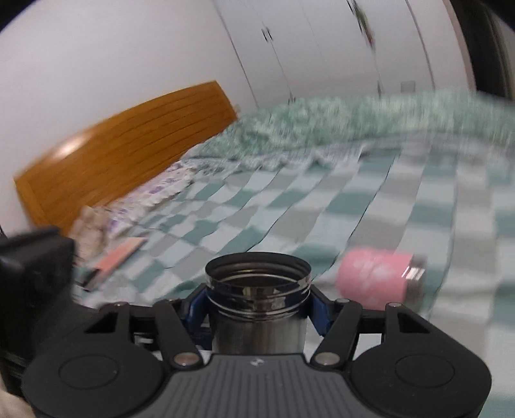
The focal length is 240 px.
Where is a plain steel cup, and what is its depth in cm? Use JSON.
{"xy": [258, 294], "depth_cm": 10.6}
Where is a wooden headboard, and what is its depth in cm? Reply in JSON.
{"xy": [95, 167], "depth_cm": 115.5}
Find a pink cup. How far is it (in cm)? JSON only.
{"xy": [374, 277], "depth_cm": 26.1}
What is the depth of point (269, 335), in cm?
11.1
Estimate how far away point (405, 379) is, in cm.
4.3
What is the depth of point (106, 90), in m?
1.183
